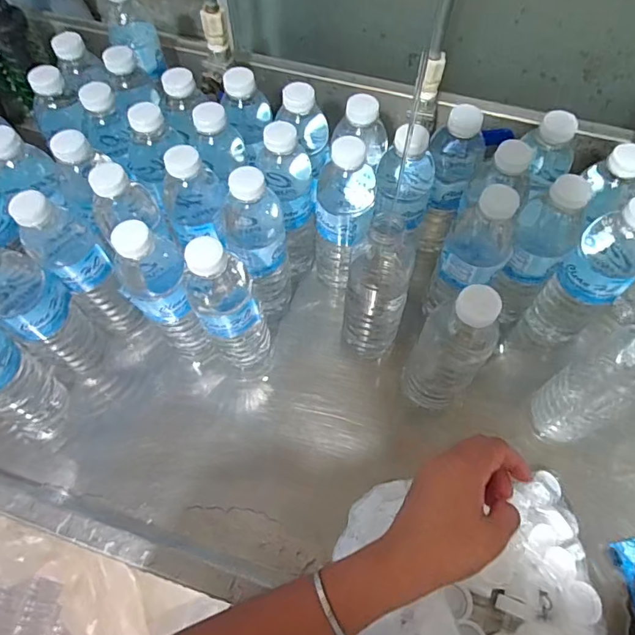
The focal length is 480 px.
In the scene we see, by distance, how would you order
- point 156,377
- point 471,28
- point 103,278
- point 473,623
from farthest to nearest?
point 471,28 → point 156,377 → point 103,278 → point 473,623

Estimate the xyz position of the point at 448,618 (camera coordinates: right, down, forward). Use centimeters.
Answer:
(10.7, 24.6, 39.6)

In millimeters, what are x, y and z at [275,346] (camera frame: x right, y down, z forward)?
(-50, 35, 576)

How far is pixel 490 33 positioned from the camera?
0.622m

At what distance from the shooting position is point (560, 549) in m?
0.425

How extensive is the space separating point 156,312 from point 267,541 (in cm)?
24.5

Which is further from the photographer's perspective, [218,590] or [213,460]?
[213,460]

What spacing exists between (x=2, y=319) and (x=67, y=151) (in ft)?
0.532

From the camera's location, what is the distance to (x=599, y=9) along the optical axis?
0.571 metres

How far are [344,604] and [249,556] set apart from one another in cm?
16.5

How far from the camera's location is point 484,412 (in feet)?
1.872

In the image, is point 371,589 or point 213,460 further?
point 213,460

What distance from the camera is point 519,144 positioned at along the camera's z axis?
0.431 m

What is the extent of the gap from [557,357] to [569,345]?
19 millimetres

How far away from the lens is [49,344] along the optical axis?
0.485 m

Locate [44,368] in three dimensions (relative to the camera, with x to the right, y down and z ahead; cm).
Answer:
(-31.4, 5.9, 55.7)

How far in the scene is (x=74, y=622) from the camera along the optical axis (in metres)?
0.750

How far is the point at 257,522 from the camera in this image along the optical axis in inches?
18.99

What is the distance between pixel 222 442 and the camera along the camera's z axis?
527mm

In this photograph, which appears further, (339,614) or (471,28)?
(471,28)

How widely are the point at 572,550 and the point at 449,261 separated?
0.281 m

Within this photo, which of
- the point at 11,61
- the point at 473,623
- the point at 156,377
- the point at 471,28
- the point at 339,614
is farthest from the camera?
the point at 11,61

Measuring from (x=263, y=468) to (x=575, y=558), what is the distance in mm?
300
